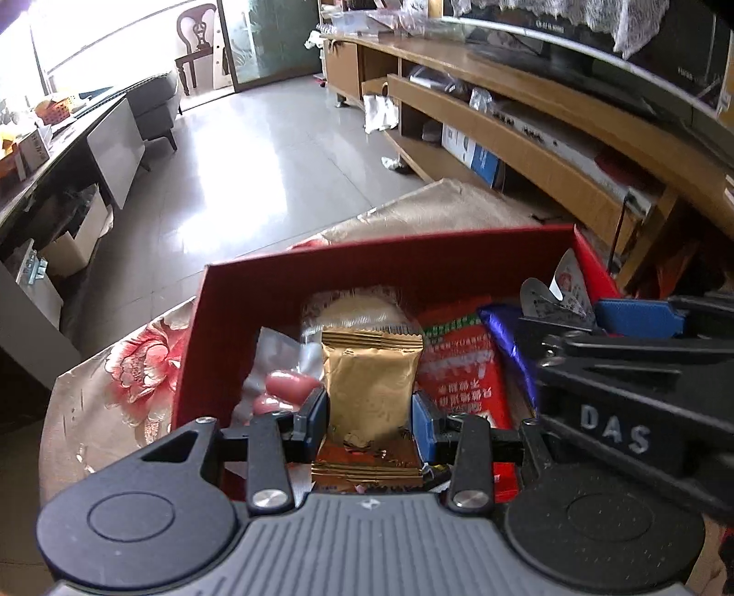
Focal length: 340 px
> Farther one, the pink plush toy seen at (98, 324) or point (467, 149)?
This photo doesn't show any pink plush toy.
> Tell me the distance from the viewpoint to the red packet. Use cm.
20.4 centimetres
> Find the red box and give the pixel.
(321, 279)
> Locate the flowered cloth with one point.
(133, 366)
